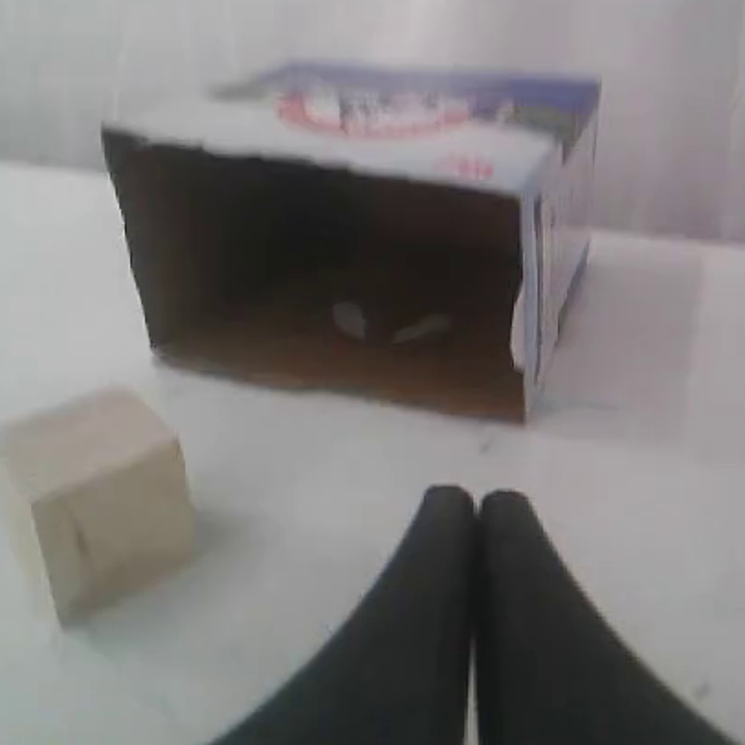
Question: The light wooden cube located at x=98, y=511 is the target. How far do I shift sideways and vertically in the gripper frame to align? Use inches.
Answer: 5.9 inches to the left, then 5.2 inches down

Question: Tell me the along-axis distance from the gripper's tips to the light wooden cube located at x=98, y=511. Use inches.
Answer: 8.6 inches

